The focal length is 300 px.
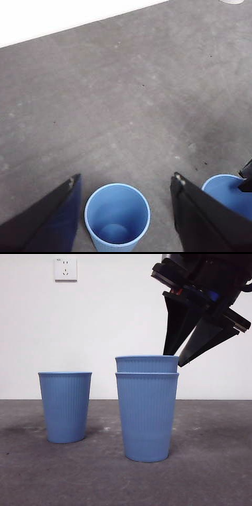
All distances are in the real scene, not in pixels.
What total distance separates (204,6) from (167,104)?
0.48 meters

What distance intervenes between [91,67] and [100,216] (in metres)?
0.40

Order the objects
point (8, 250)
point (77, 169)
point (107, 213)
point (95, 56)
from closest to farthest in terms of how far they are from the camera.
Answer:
point (8, 250), point (107, 213), point (77, 169), point (95, 56)

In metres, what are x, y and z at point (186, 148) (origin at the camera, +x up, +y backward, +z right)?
(-0.044, -0.598, 0.121)

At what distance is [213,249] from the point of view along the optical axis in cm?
8.7

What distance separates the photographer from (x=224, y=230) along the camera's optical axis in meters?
0.08

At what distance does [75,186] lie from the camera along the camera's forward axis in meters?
0.12

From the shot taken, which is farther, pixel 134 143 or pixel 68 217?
pixel 134 143

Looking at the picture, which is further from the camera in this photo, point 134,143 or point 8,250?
point 134,143

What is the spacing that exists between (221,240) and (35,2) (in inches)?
30.29

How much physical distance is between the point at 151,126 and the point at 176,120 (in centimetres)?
5.8

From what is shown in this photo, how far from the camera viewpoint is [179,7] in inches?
37.78

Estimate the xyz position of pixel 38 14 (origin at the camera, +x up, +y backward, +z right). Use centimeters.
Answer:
(28.1, -75.7, -22.1)

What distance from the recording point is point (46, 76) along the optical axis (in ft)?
2.30

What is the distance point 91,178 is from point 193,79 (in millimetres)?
366

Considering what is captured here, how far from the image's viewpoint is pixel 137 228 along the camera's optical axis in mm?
435

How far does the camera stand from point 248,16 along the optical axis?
953 millimetres

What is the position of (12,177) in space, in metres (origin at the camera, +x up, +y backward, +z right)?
(-0.089, -0.525, -0.197)

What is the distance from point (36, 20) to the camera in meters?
0.77

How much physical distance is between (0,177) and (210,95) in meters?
0.48

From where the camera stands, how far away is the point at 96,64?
74.4cm

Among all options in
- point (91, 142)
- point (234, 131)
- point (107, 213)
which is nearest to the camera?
point (107, 213)

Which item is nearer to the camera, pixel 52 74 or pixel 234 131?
pixel 234 131
